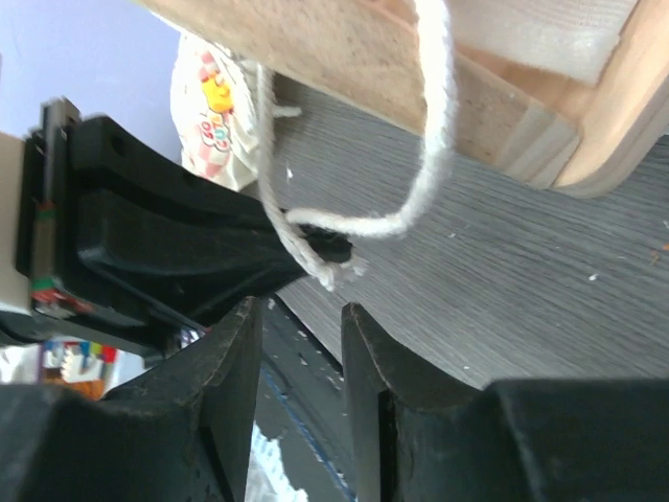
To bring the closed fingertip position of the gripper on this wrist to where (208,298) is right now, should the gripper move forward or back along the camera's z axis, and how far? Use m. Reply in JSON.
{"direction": "forward", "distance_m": 0.042}

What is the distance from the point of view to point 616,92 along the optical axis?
0.105 meters

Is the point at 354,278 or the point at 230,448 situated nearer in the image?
the point at 230,448

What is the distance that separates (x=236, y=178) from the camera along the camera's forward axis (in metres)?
0.428

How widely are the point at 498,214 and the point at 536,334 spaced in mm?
62

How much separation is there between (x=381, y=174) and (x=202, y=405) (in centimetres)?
25.8

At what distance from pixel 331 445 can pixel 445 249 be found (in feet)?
0.527

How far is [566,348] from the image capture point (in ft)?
0.665

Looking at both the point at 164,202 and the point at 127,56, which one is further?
the point at 127,56

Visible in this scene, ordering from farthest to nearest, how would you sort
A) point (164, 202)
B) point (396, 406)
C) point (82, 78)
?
point (82, 78)
point (164, 202)
point (396, 406)

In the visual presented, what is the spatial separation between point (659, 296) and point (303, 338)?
23.9 centimetres

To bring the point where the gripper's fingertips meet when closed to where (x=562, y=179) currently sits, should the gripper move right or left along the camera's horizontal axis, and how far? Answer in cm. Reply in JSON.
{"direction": "right", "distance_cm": 6.7}

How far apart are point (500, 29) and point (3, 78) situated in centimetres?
68.8

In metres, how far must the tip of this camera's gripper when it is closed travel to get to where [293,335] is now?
0.227

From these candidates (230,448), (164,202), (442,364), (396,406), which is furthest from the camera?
(442,364)

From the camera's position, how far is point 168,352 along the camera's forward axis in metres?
0.195

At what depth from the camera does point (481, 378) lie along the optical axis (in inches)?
9.20

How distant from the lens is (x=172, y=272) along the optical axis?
149 mm

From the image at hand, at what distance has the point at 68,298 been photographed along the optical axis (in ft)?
0.425

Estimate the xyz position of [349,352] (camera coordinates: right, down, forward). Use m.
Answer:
(0.004, 0.029, 0.128)

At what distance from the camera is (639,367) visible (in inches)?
7.11

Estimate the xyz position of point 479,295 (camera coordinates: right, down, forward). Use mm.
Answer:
(75, 23, 240)

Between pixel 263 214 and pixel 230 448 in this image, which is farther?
pixel 263 214

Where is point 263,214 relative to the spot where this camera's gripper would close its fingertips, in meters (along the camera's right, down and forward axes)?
(-0.018, -0.035, 0.039)

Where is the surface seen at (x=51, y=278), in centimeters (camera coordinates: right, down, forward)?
(-8.1, 0.8, 12.4)

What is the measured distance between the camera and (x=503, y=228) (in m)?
0.234
